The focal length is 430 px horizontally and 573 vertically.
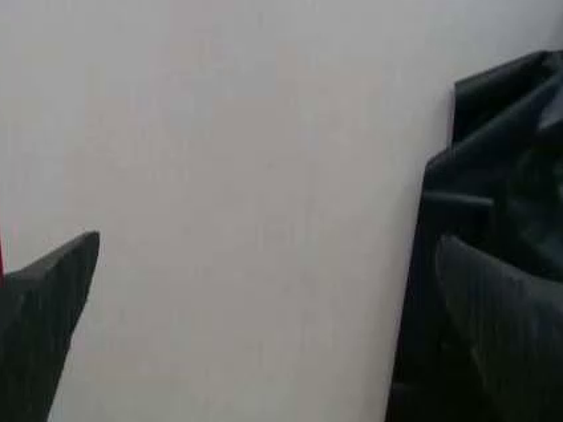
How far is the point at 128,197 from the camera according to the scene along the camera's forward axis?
0.433 m

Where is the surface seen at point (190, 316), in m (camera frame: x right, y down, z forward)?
(-0.097, 0.085, 0.450)

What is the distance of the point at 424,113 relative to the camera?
42.5 centimetres

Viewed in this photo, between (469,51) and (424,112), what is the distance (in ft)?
0.177

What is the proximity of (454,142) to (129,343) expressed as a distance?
361 mm

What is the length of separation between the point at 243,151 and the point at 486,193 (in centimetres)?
22.0

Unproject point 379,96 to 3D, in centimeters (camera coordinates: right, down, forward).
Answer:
(9.0, -8.0, 42.2)

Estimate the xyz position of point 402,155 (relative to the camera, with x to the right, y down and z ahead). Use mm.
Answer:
(114, -39, 430)

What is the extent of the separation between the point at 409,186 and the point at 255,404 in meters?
0.233

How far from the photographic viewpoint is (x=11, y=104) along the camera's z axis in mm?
418

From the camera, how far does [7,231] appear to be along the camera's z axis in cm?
43.6

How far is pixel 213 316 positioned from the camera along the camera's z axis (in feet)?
1.477

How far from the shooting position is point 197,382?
0.460 meters

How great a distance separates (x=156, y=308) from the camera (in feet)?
1.473

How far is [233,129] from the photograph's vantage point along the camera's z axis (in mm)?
425

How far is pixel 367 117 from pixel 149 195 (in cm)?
22.2

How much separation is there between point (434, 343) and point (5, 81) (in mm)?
465

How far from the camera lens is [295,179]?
17.01 inches
